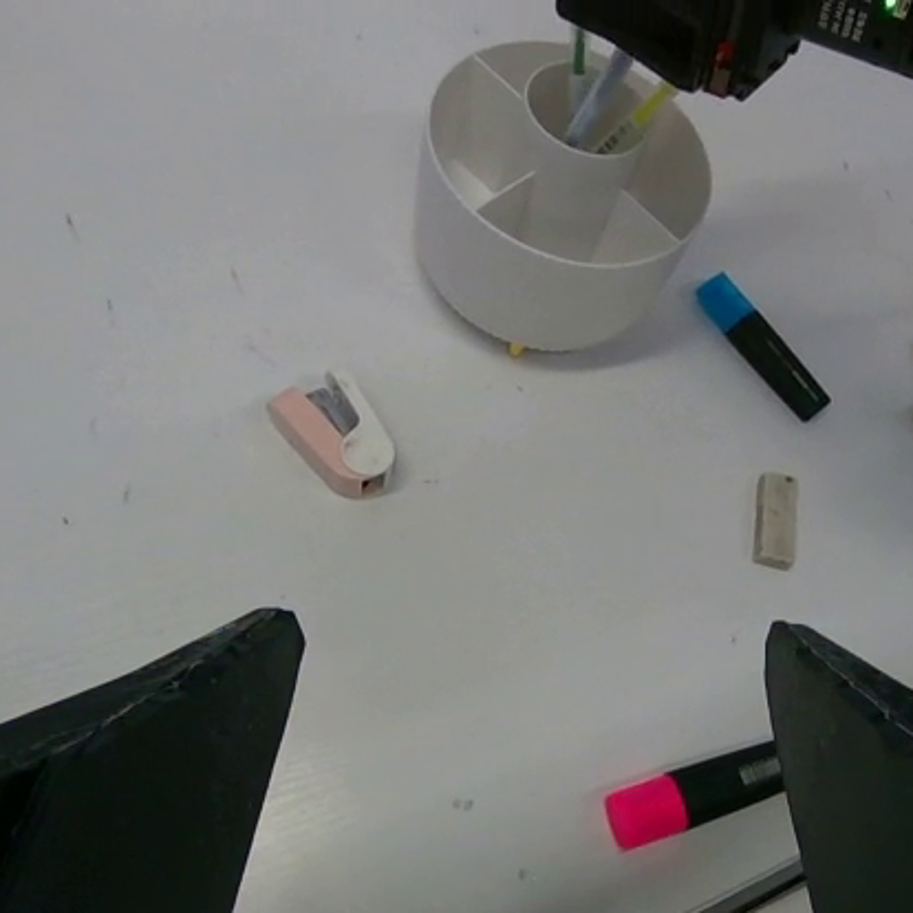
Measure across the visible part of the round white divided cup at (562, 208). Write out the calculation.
Actual size: about 13.9 cm
Edge pixels: (426, 136), (673, 267)
Size in the image = sqrt((673 - 426)^2 + (267 - 136)^2) = 280 px
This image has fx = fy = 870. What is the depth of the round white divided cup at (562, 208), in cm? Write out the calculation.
Distance = focal length * actual size / size in the image = 870 * 13.9 / 280 = 43.2 cm
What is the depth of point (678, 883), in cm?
40.2
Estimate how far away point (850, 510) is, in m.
0.508
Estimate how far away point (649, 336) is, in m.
0.518
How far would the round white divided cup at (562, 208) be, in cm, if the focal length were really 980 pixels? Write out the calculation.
Distance = focal length * actual size / size in the image = 980 * 13.9 / 280 = 48.6 cm
